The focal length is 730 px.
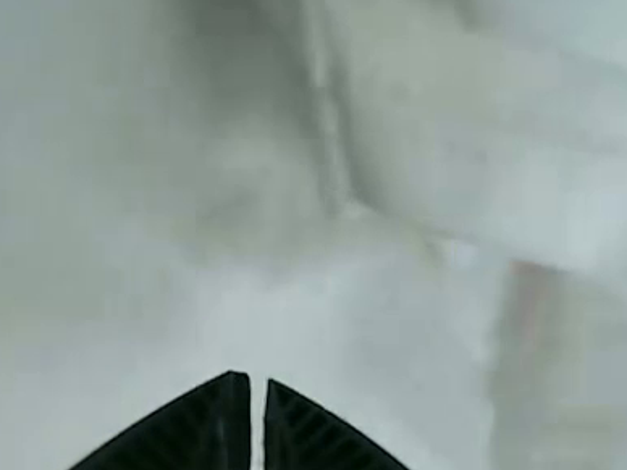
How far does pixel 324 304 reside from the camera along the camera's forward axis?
147mm

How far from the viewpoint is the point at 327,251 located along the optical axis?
144 millimetres

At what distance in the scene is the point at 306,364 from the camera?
0.492 ft

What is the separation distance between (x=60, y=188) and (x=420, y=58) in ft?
0.23

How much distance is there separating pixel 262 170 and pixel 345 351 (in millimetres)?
41

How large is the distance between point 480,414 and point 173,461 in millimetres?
76

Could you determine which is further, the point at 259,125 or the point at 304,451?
the point at 259,125

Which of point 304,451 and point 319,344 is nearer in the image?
point 304,451

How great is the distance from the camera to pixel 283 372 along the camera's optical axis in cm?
15.0

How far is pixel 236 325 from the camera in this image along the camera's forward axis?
146 mm

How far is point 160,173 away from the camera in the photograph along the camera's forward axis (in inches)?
5.37

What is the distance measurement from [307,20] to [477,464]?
10.1 cm

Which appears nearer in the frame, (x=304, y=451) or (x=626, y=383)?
(x=304, y=451)

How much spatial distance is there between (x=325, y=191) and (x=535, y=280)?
4.6cm

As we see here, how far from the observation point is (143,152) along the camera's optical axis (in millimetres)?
135

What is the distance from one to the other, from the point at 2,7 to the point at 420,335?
99 millimetres

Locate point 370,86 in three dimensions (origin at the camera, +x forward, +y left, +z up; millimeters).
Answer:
(130, -10, 26)

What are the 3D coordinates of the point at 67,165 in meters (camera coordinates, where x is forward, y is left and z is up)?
(0.134, 0.045, 0.013)

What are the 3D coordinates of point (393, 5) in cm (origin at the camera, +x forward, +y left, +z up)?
(12.7, -1.3, 3.8)

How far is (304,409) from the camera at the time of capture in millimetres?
121

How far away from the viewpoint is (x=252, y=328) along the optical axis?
147mm
